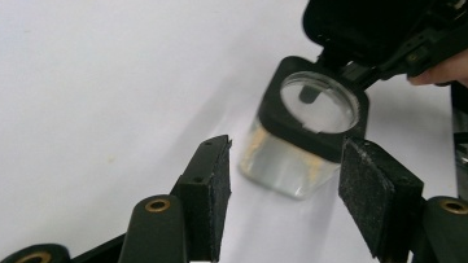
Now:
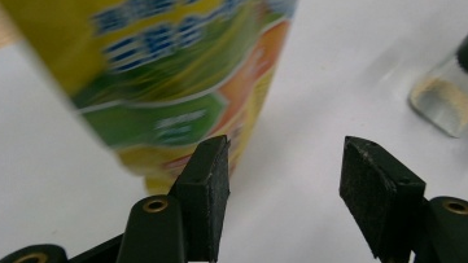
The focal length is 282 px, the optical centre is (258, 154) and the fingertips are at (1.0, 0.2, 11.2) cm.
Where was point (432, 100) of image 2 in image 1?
[267, 162]
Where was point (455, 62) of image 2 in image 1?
[262, 127]
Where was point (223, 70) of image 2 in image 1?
out of view
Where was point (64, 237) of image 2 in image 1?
out of view
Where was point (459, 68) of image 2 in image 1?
[268, 132]
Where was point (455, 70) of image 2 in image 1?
[266, 135]
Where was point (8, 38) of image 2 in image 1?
out of view
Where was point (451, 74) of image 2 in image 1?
[266, 138]
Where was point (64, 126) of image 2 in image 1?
out of view
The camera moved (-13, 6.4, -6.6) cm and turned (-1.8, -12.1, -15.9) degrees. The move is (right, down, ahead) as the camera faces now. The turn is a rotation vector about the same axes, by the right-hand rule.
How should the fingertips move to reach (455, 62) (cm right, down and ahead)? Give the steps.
Same point in image 1: (262, 127)
Lens distortion: small
Without the rotation = (262, 127) rotated by (1.8, 12.1, 15.9) degrees = (331, 128)
Parallax in x = 331 - 455 = -124 px
Pixels from centre = 331 - 258 = 73 px
Depth = (focal length · move right - pixels from centre · move ahead) / parallax = (282 · (-13) - 73 · (-6.6)) / (-124) = (-3666 - (-481.8)) / (-124) = -3184.2 / (-124) = 25.7 cm
Right of the camera ≈ 18.2 cm
Down from the camera ≈ -8.5 cm
Offset = (right, down, depth) - fingertips = (18.2, -8.5, 25.7) - (1.0, 0.2, 11.2) = (17.2, -8.7, 14.5) cm
Would the fingertips close on that exact spot? no
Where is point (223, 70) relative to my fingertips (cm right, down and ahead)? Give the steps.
Same point in image 1: out of view, so can't triangulate
Depth by eye ≈ 11.6 cm
Right of the camera = (x - centre x) · depth / focal length = (223 - 258) · 11.6 / 282 = -1.4 cm
Down from the camera = (y - centre y) · depth / focal length = (70 - 154) · 11.6 / 282 = -3.5 cm
Offset = (right, down, depth) - fingertips = (-1.4, -3.5, 11.6) - (1.0, 0.2, 11.2) = (-2.4, -3.7, 0.4) cm
Would the fingertips close on that exact spot? no
